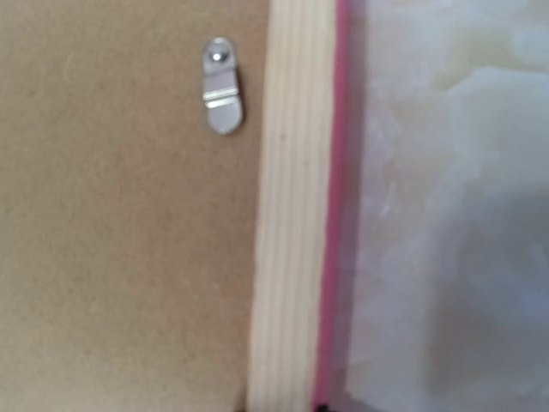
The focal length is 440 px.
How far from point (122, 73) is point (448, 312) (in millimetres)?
106

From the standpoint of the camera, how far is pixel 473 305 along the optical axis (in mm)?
94

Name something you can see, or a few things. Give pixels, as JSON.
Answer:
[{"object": "metal clip", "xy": [224, 86]}]

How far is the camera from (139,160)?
0.375ft

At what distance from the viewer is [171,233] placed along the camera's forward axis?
0.11m

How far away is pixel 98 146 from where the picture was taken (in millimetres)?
117

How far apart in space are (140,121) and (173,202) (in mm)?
24

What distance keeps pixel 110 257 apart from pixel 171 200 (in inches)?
0.94

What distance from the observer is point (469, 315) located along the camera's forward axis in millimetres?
94

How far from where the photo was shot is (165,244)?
11.2cm

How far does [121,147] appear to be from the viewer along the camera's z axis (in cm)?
11.6

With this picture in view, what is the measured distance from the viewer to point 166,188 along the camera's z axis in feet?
0.37

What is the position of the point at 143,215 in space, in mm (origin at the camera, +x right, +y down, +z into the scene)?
(-33, 2, 113)

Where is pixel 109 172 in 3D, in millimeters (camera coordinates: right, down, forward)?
(-44, -9, 116)

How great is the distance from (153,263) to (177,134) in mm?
35
